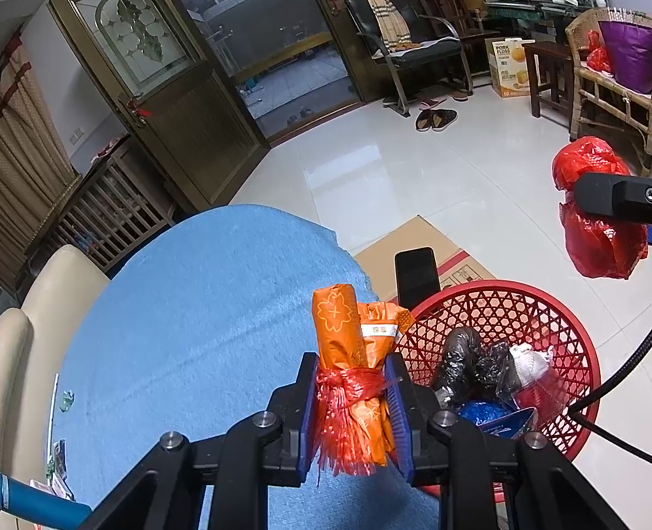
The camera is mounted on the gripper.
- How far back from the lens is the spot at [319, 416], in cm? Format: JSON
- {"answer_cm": 10.4}
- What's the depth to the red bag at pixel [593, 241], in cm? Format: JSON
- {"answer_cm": 11.5}
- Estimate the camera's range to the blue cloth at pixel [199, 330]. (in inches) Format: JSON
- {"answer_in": 17.0}
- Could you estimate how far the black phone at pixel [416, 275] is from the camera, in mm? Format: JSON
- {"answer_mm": 539}
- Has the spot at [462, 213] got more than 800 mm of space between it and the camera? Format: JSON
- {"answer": true}
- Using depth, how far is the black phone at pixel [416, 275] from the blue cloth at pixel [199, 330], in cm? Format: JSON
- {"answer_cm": 38.1}
